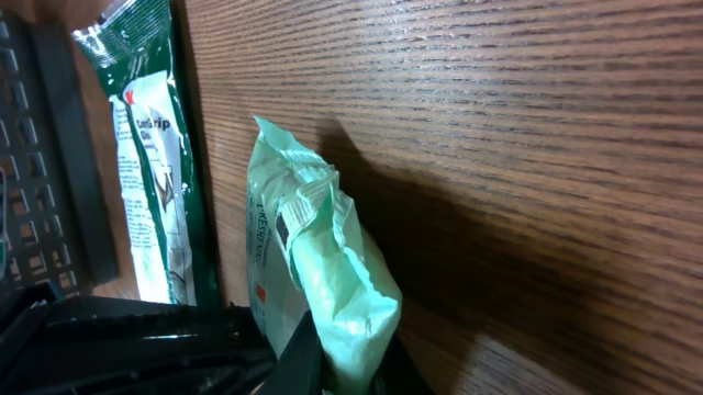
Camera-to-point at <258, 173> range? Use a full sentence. From where the picture was taken, the point at <258, 173> is about 10.7 centimetres away.
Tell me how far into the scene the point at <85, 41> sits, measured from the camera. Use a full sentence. From the lens, the point at <85, 41> is about 24.4 centimetres away.
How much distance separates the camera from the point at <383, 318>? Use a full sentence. From the viewpoint of this photo, the point at <383, 318> is 6.9 centimetres away.
